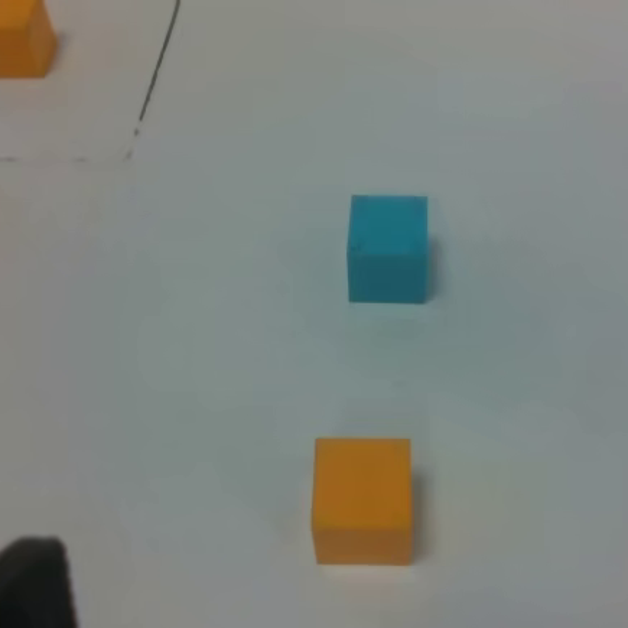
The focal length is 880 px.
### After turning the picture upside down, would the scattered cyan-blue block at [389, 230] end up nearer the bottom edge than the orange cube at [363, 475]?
yes

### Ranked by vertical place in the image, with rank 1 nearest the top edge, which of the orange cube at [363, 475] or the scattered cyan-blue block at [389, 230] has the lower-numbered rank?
the scattered cyan-blue block

